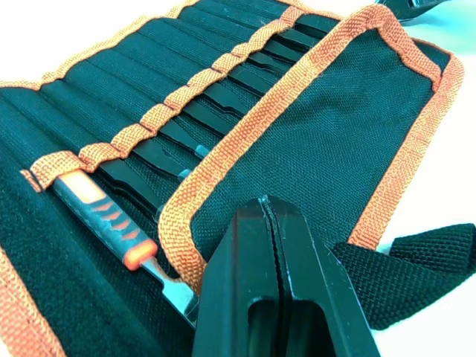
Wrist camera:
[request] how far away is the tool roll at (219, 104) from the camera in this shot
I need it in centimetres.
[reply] ~13 centimetres
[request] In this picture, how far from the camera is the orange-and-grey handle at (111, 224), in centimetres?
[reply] ~9 centimetres
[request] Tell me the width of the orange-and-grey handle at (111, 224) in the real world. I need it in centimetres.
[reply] ~1 centimetre
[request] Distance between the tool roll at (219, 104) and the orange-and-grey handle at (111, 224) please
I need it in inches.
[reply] ~3 inches
